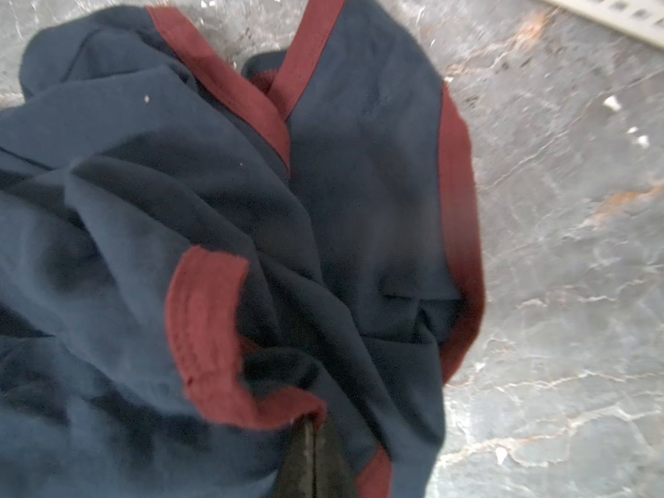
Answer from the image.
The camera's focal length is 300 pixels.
**what is distance of the point at (627, 95) to the camera
Use meters. Return JSON.**
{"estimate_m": 0.170}

**How far is the point at (651, 487) from the point at (27, 122)? Use meters. Return JSON.**
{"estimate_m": 0.353}

**How far into the scene is the point at (629, 193), counting from the camera? Use meters. Return JSON.**
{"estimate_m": 0.169}

**From the camera's point of view, which is nearer: the point at (27, 122) or the point at (611, 151)? Return JSON.**
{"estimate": "point at (27, 122)"}

**Is the point at (651, 487) out past 0.3 m from the camera? Return JSON.**
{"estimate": false}

**Report the depth value at the point at (469, 71). Use meters. Return JSON.**
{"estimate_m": 0.175}

